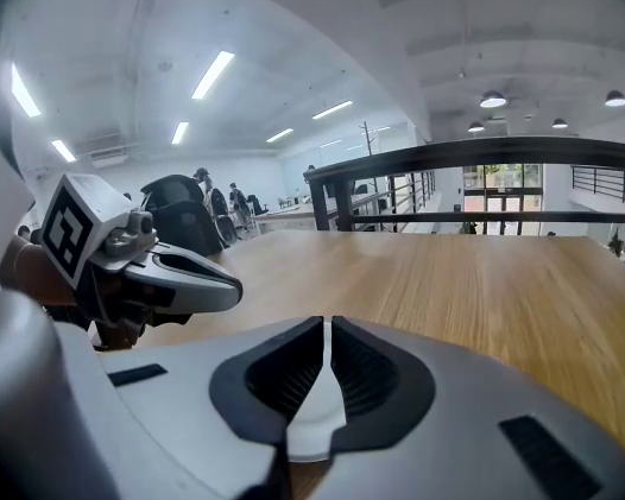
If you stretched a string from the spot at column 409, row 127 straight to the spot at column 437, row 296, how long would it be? 5.4 m.
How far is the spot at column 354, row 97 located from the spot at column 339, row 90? 0.6 m.
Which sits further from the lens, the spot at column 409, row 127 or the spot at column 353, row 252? The spot at column 409, row 127.
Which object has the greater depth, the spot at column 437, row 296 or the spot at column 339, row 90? The spot at column 339, row 90.
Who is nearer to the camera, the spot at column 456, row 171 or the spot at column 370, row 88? The spot at column 370, row 88.
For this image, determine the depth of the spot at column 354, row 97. 4.3 m.
